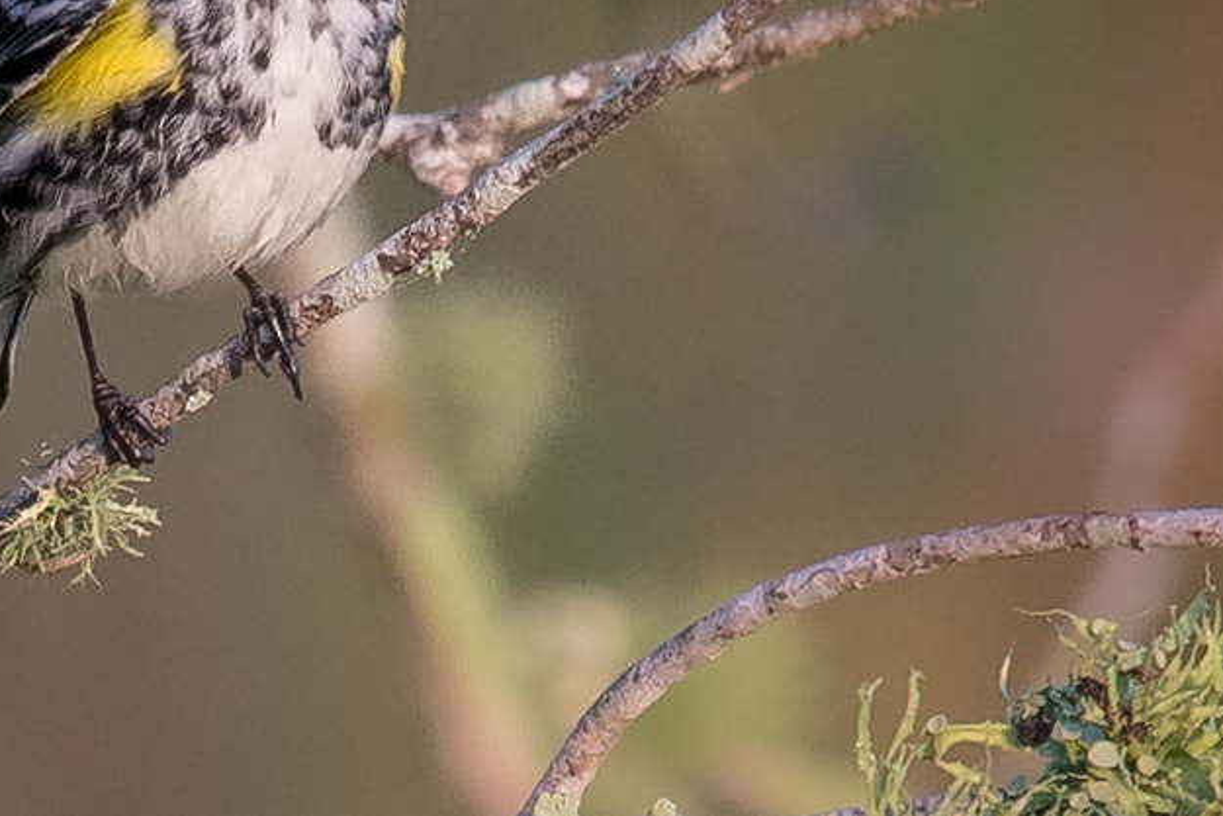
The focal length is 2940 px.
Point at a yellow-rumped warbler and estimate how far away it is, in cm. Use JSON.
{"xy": [134, 94], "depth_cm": 38.8}
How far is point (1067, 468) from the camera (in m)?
0.451
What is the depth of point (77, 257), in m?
0.405
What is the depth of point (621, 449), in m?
0.460
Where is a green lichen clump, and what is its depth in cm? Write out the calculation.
Location: (79, 525)
Edge pixels: (0, 554), (147, 480)
Apparent span = sqrt((147 - 0)^2 + (554 - 480)^2) = 165 px
Physical span ≈ 2.1 cm
Depth = focal length * physical span / apparent span = 2940 * 2.1 / 165 = 37.4 cm
